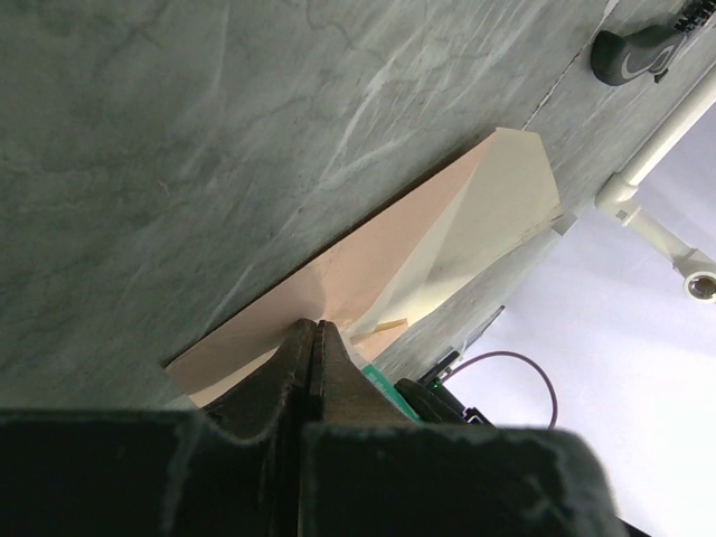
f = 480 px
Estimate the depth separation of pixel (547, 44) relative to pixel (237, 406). Depth difference is 2.2 in.
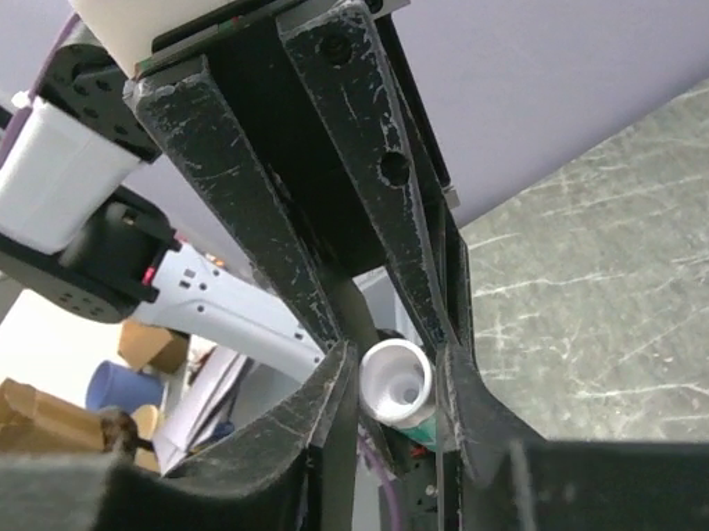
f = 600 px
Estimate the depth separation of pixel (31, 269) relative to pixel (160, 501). Depth difference is 16.5 in.
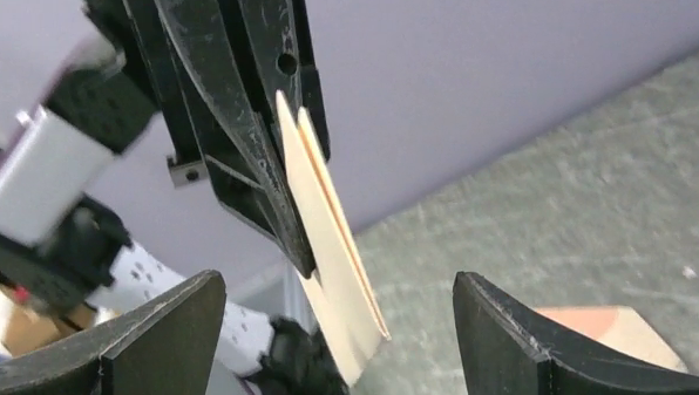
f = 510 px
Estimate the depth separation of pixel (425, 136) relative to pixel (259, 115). Depth difference is 24.3 in.
